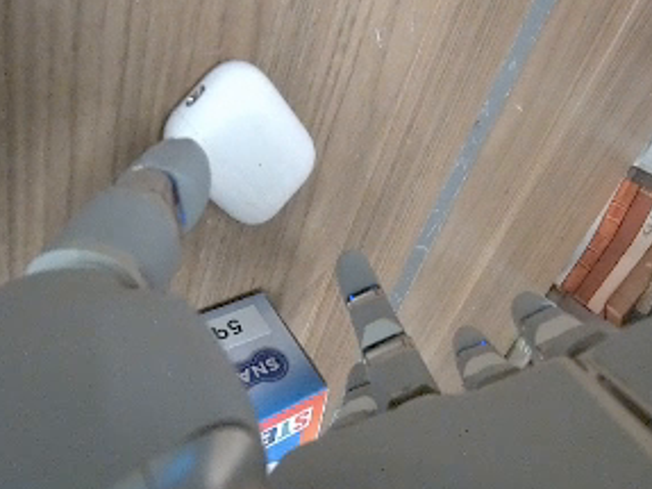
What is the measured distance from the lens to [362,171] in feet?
0.84

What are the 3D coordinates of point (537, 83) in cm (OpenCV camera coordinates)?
(12.7, -8.8, 30.4)

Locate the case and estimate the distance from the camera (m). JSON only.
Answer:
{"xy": [241, 142], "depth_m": 0.183}

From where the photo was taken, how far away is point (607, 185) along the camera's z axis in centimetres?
46.6

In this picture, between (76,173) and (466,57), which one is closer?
(76,173)

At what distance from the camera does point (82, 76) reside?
0.520ft

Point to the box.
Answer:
(260, 392)

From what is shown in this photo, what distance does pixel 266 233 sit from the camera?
24.2 cm

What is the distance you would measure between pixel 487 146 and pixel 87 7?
0.23m

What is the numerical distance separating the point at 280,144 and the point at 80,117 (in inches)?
2.64

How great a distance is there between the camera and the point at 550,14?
27.7 centimetres

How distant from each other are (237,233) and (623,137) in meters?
0.36

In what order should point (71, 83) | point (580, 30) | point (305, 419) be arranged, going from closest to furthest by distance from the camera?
1. point (71, 83)
2. point (305, 419)
3. point (580, 30)

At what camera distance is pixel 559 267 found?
51.8 centimetres

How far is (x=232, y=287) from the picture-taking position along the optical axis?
0.25 meters

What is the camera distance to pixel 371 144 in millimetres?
250

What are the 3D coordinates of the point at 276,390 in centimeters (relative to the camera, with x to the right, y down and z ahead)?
(-2.1, 5.8, 21.8)

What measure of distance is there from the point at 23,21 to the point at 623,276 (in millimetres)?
514
